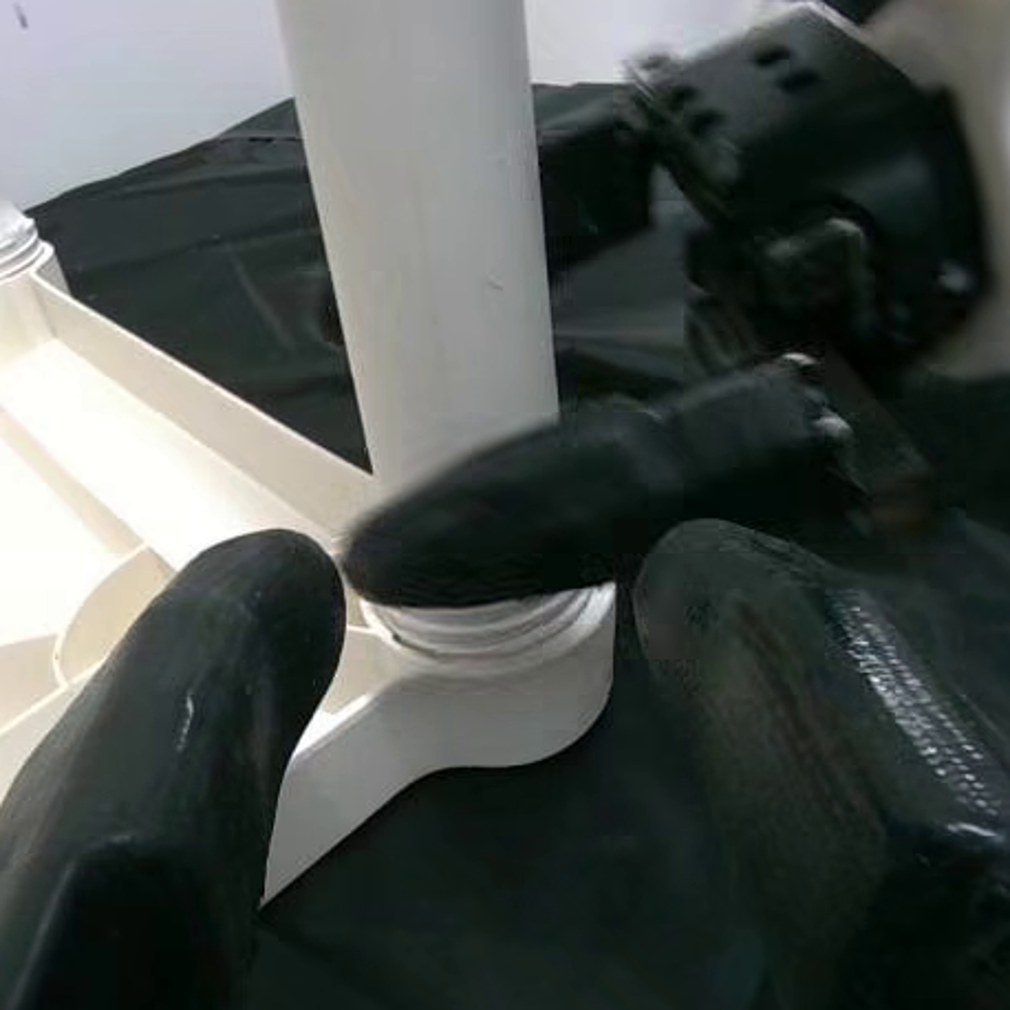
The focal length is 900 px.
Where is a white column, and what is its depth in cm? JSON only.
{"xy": [409, 76], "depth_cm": 12.1}
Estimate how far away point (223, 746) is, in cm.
6.6
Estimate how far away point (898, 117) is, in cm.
12.6
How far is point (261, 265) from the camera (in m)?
0.42
